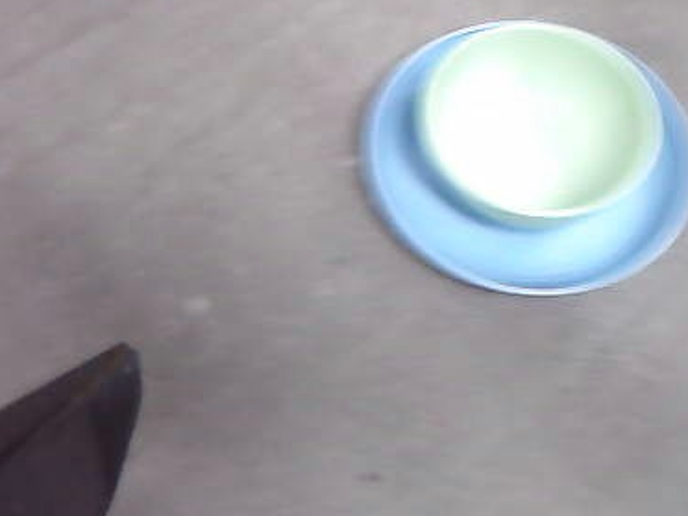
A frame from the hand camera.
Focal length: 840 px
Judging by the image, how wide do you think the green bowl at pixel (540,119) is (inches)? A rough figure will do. 5 in
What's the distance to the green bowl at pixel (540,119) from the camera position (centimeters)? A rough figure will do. 55 cm
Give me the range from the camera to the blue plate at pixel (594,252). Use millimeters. 492 mm
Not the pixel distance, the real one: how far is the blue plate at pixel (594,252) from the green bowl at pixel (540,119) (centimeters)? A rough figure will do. 10 cm
